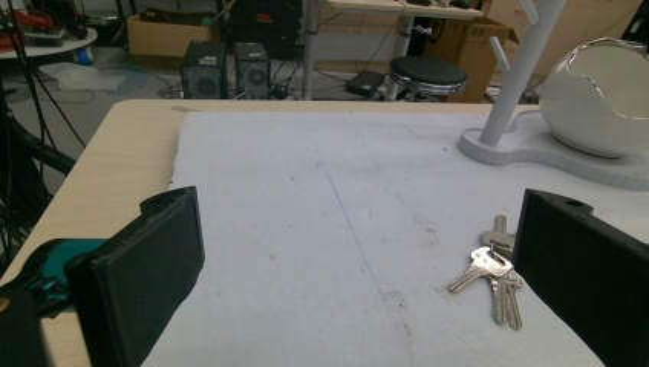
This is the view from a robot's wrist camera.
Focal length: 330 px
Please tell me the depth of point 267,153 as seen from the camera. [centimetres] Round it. It's 31 cm away.
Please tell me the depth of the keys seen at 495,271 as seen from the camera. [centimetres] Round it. I'd say 23 cm.
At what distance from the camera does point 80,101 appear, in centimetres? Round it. Depth: 185 cm.
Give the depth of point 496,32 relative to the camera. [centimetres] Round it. I'd say 213 cm.
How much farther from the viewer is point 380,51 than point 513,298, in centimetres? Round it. Close to 173 cm.
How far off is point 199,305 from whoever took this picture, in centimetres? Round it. Depth: 18 cm.
